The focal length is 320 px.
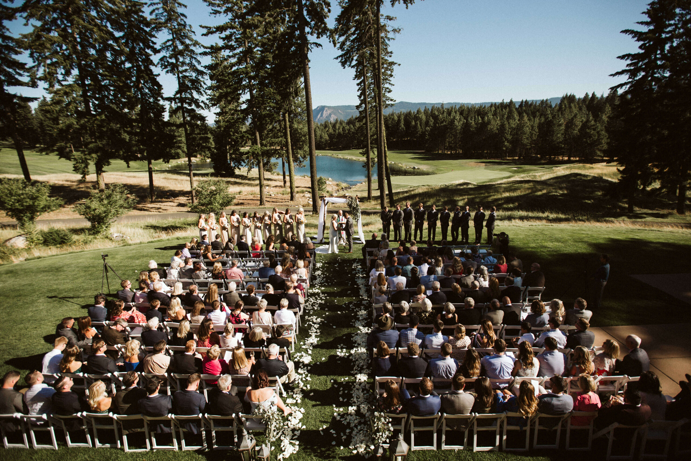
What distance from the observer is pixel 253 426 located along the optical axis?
523 centimetres

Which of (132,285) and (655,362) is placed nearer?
(655,362)

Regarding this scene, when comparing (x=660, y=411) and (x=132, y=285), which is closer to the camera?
(x=660, y=411)

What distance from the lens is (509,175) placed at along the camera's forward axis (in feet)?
178

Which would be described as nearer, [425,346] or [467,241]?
[425,346]

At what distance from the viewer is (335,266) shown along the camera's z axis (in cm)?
1299

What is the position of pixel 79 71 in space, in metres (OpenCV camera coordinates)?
(-22.23, -13.24, 27.05)

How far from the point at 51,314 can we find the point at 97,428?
5.47 metres

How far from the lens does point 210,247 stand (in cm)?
1154

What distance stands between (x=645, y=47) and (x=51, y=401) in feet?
125

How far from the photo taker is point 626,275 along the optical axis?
450 inches

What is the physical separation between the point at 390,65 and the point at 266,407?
102 ft

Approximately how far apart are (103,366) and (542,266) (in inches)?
537

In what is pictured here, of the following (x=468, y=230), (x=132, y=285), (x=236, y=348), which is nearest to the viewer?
(x=236, y=348)

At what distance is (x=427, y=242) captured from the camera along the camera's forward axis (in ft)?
41.0

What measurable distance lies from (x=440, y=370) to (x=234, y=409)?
3.50 metres

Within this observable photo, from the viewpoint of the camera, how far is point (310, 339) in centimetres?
823

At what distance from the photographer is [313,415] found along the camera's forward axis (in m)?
5.89

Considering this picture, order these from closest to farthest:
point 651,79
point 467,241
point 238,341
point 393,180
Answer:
point 238,341, point 467,241, point 651,79, point 393,180

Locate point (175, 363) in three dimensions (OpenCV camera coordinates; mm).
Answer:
(-3118, 2432, 5938)

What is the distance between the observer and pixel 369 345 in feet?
23.5

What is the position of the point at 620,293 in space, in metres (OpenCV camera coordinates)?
(8.67, 1.99, 10.22)

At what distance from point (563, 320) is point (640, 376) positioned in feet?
7.96
